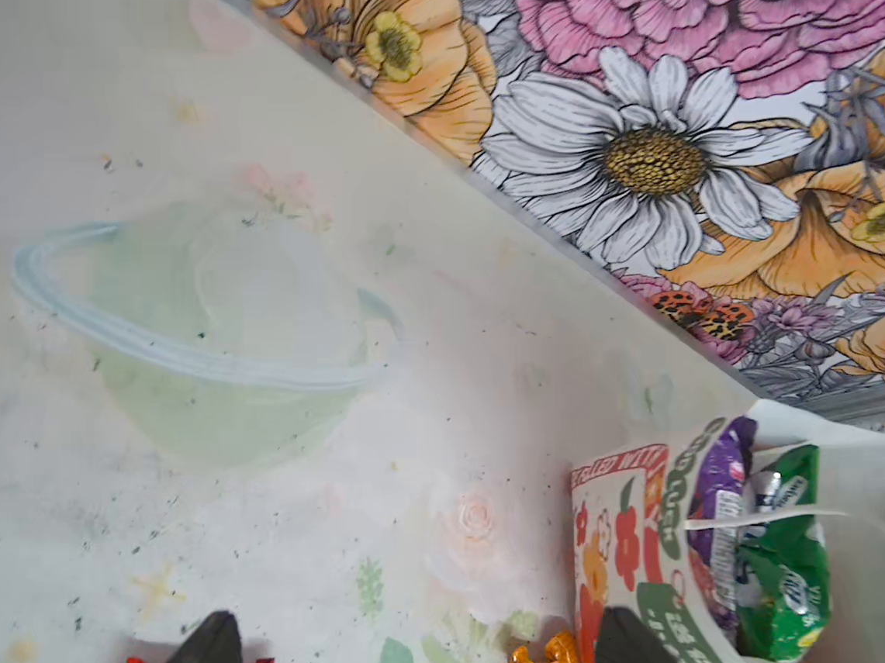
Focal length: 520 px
**If the gripper must move away from the purple packet at 717,500, should it shift left or right in this view?**
left

**Does the left side of the frame lie nearer to the purple packet at 717,500 than the right side does?**
no

**Say someone nudges the green packet at 779,551 straight toward the middle of the picture. Would it slide left or right?**
left

